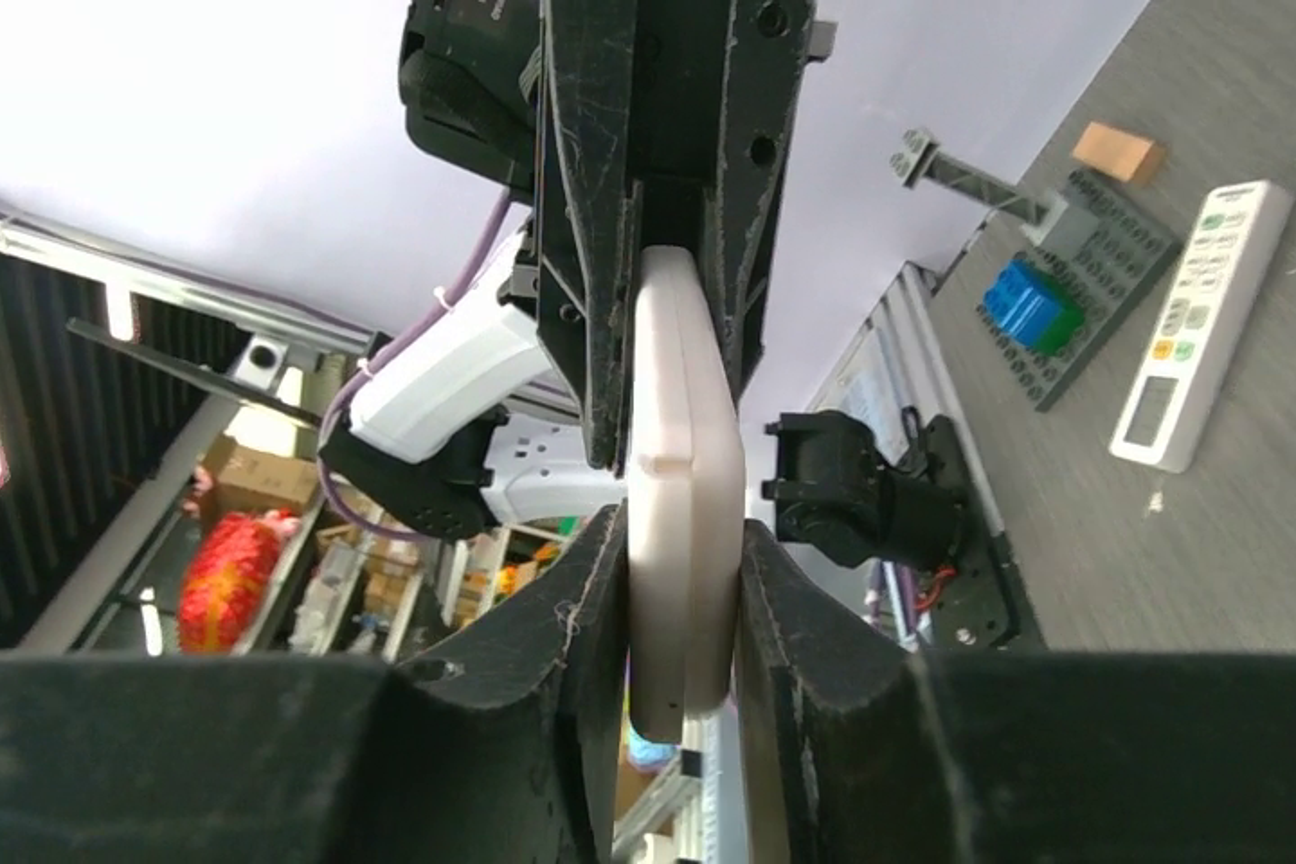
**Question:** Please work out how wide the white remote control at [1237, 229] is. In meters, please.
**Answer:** ~0.039 m

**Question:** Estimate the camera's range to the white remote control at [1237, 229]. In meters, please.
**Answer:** ~0.377 m

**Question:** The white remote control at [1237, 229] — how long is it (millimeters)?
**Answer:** ~146 mm

